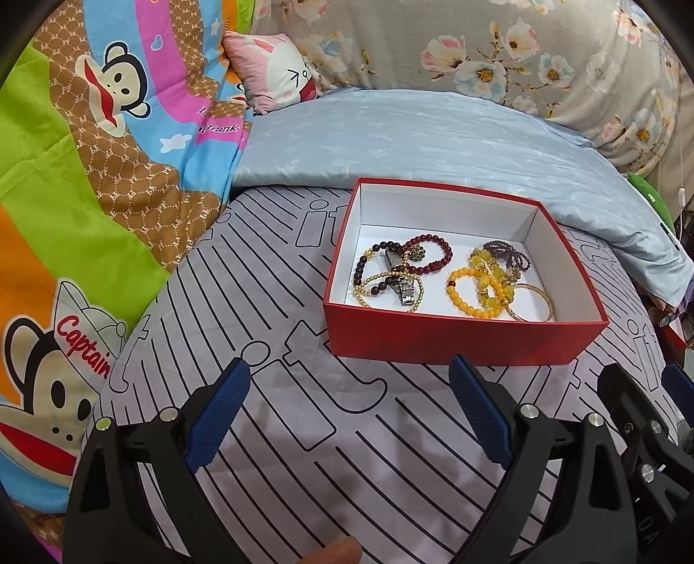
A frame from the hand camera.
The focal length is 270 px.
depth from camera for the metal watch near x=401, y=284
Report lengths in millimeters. 243 mm
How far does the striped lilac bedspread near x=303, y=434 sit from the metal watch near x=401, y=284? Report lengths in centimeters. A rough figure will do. 15 cm
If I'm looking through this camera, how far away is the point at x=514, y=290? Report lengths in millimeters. 242 mm
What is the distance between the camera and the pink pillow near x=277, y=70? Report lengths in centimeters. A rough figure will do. 65 cm
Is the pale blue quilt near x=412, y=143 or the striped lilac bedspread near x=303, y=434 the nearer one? the striped lilac bedspread
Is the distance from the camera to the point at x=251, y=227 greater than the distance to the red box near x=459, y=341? yes
